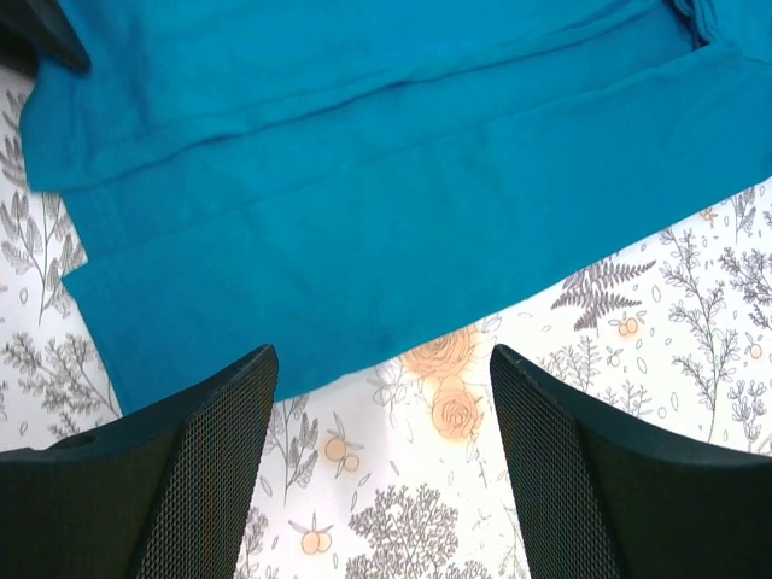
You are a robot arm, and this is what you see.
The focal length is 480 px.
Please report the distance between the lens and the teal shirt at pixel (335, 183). I'd say 251 millimeters.
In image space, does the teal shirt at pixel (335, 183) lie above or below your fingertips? The teal shirt at pixel (335, 183) appears above the fingertips in the 2D image.
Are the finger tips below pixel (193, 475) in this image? No.
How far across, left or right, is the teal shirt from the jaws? 26 millimeters to the left to line up with the teal shirt.
